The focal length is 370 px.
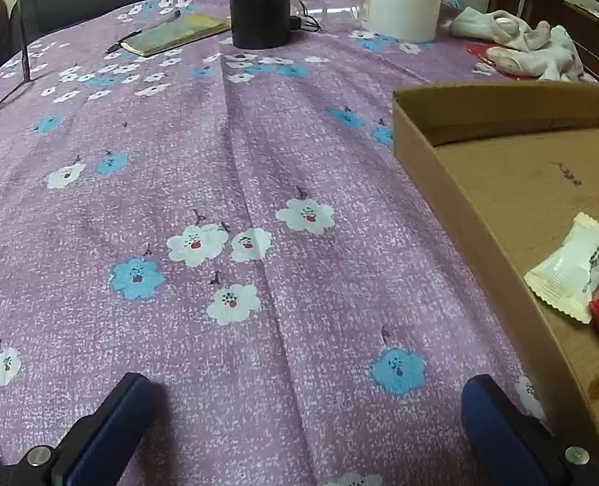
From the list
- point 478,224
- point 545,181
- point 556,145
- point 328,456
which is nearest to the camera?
point 328,456

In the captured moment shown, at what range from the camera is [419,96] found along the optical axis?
171mm

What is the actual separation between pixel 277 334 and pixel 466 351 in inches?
2.75

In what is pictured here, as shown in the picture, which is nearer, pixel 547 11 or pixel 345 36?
pixel 345 36

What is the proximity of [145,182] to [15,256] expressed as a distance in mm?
83

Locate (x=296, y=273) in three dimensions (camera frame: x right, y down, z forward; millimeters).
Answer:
(-1, 12, 143)

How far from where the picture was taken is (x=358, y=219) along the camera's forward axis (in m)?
0.162

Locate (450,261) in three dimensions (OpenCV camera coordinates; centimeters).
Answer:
(6.5, 0.7, 14.7)

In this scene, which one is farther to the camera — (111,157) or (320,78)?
(320,78)

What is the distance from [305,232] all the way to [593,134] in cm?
24.7

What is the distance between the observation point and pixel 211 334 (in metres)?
0.125

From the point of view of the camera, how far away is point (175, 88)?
247 mm

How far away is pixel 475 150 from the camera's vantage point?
18.9 cm

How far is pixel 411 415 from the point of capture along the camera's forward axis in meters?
0.105

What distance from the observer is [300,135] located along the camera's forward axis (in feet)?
0.668

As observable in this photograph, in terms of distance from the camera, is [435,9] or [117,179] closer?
[117,179]

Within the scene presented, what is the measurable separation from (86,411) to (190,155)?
0.140m

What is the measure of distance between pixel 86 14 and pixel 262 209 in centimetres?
150.4

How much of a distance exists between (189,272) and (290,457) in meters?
0.082

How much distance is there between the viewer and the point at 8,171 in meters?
0.195

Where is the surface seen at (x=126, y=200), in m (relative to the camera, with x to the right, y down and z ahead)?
(-0.088, -0.023, 0.171)

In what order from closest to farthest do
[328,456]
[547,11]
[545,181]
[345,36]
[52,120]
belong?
1. [328,456]
2. [545,181]
3. [52,120]
4. [345,36]
5. [547,11]

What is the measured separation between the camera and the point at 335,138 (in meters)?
0.202
